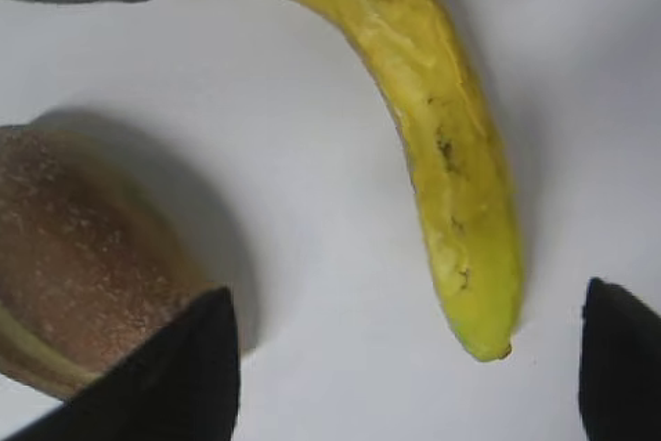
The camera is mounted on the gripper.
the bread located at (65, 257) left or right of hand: left
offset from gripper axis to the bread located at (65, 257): 10.3 centimeters to the left; 3.2 centimeters down
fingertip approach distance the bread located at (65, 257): 8.5 centimeters
